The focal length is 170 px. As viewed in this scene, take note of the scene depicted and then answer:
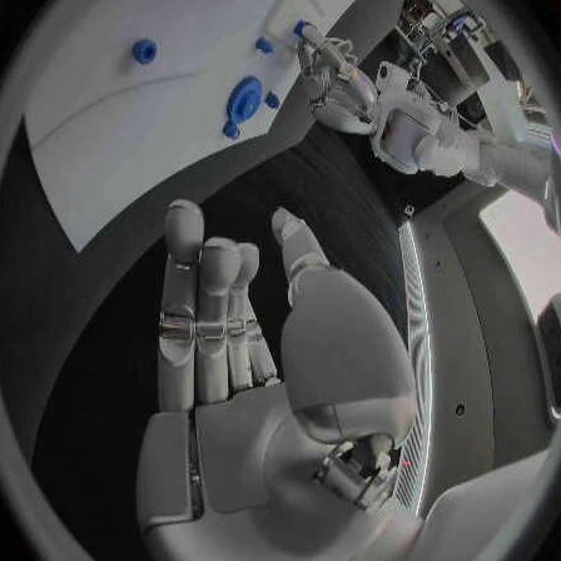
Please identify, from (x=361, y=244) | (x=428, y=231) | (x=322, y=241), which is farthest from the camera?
(x=428, y=231)

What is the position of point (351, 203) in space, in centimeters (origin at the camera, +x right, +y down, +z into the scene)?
(69.7, -61.2, 152.5)

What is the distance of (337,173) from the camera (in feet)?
5.263

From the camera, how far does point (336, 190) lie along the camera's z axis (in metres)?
1.432

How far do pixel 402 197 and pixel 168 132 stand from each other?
3340 millimetres

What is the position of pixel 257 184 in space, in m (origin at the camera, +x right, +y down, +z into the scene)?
(-0.132, -0.440, 0.908)

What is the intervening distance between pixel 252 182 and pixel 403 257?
2200 millimetres

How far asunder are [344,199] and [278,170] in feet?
2.452

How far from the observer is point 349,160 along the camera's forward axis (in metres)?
2.079

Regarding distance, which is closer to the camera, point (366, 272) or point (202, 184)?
point (202, 184)

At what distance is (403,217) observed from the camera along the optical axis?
2.479 metres

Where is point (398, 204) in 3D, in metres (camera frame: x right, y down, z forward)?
(2.088, -1.086, 2.456)

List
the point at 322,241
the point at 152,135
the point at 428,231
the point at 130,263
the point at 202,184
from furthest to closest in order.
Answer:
the point at 428,231 > the point at 322,241 > the point at 202,184 > the point at 130,263 > the point at 152,135

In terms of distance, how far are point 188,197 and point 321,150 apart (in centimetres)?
177.0

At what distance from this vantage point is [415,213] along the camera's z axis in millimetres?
2351

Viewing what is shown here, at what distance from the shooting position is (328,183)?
139.3 centimetres

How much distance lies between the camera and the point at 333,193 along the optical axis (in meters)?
1.378

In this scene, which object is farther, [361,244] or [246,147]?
[361,244]

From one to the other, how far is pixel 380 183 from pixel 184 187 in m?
3.194

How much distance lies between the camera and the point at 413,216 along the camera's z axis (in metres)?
2.385

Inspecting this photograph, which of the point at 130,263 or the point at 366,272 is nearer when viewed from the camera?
the point at 130,263

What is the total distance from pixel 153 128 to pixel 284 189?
0.994 m

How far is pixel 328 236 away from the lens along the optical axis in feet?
3.643
